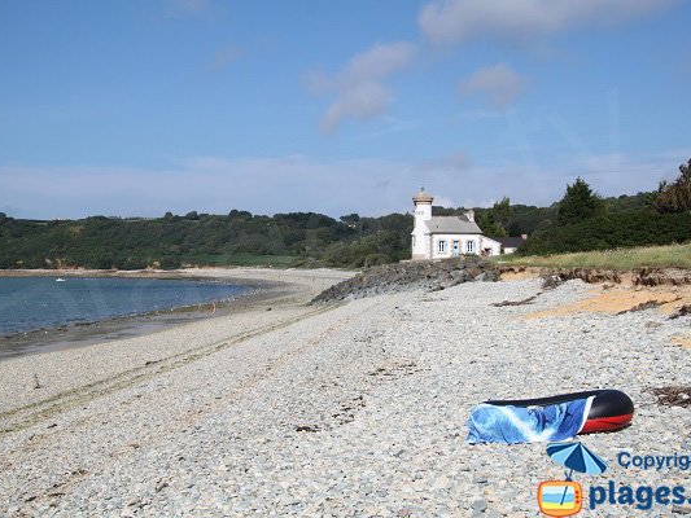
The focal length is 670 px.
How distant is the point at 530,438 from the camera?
755 centimetres

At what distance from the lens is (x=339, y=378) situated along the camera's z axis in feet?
44.2

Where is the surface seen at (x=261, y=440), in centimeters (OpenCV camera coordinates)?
(-119, 257, 940)

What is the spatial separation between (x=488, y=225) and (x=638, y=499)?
242 feet

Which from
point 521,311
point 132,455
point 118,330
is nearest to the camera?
point 132,455

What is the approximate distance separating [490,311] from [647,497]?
15803mm

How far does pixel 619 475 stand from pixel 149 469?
5795mm

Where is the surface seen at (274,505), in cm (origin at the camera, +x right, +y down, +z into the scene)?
(-74, 255, 689)

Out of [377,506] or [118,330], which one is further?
[118,330]

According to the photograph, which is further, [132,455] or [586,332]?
[586,332]

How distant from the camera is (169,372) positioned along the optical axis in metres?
18.2

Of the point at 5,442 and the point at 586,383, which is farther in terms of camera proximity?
the point at 5,442

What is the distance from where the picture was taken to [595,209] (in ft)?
175

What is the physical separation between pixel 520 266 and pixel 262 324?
13868 millimetres

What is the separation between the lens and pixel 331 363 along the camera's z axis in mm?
15606

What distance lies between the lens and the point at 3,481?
32.0 feet

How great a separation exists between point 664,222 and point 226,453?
3507cm

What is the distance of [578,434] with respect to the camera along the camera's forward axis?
24.6 ft

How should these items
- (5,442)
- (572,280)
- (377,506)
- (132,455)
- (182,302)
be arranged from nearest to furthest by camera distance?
(377,506)
(132,455)
(5,442)
(572,280)
(182,302)

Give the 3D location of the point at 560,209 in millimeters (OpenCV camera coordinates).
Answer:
(17545, -4067, 54706)

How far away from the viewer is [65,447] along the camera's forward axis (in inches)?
441

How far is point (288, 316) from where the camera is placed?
3623 cm

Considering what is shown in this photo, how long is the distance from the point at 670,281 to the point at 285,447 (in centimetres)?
1421
